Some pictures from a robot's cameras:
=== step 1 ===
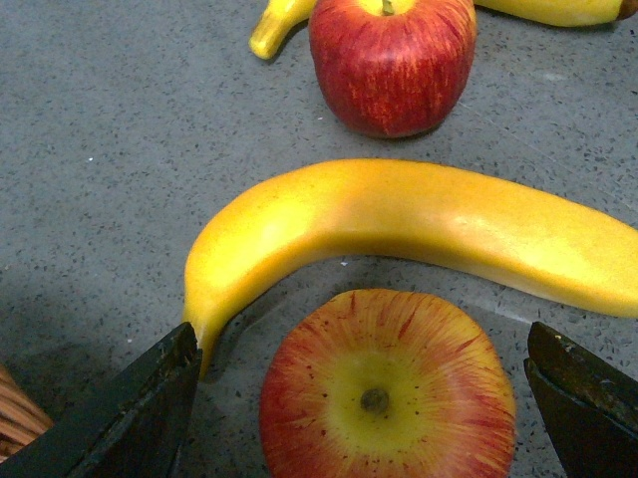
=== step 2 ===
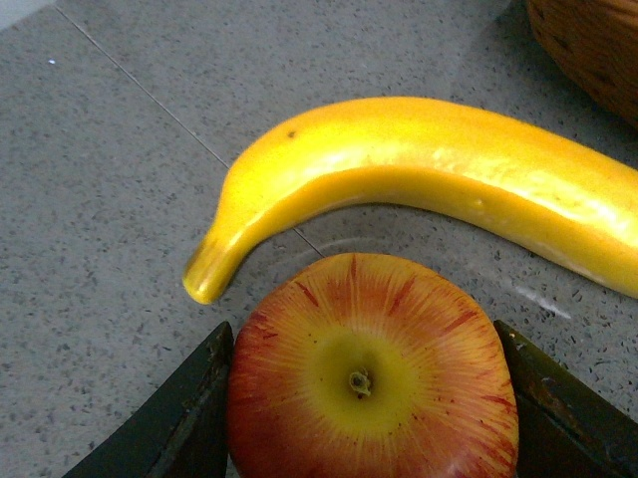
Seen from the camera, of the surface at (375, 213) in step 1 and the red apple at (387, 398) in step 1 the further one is the surface at (375, 213) in step 1.
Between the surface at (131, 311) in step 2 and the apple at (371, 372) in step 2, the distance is 121 mm.
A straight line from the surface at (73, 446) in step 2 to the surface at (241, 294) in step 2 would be 80 mm long.
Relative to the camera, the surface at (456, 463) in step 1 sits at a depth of 87 mm.
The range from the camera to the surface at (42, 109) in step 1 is 251 mm.
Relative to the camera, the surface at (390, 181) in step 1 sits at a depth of 151 mm.
